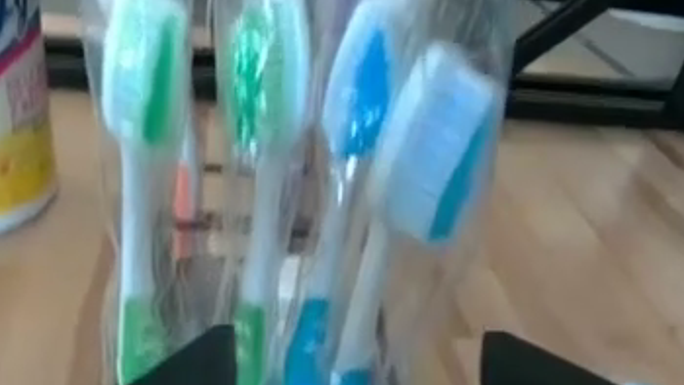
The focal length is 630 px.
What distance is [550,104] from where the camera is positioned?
25.78 inches

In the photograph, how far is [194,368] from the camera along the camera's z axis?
0.281 feet

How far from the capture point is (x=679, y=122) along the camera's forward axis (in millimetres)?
664

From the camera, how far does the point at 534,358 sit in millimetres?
93

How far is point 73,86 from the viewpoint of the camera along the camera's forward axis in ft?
1.864

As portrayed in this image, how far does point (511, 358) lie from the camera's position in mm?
94

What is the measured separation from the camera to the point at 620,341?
0.384m

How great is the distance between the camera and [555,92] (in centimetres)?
67.1

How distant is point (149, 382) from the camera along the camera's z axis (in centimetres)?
8.0
